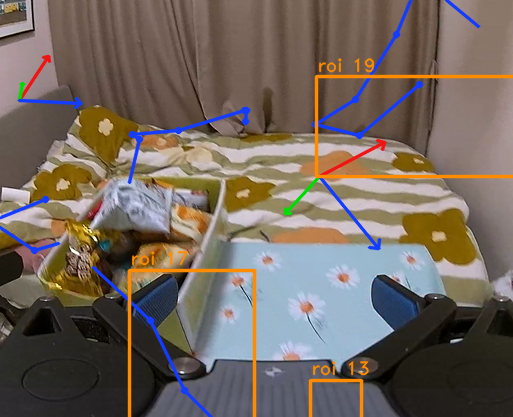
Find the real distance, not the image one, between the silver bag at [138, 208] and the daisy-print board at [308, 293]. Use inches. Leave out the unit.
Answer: 11.8
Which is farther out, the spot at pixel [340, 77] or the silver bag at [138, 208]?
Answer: spot at pixel [340, 77]
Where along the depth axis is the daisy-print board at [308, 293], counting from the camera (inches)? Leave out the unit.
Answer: 19.1
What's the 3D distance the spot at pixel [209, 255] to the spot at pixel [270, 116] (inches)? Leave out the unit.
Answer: 47.5
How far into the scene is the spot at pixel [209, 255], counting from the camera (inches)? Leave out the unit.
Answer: 17.7
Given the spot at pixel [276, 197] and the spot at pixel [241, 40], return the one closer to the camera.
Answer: spot at pixel [276, 197]
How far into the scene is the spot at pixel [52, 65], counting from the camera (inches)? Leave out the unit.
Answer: 53.8
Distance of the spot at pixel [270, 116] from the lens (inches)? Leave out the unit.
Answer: 59.7
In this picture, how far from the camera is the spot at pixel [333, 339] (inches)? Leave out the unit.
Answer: 16.1
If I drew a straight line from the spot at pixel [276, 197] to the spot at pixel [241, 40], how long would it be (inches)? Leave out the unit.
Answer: 32.6
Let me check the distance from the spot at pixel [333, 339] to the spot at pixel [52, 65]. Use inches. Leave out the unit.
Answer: 77.2
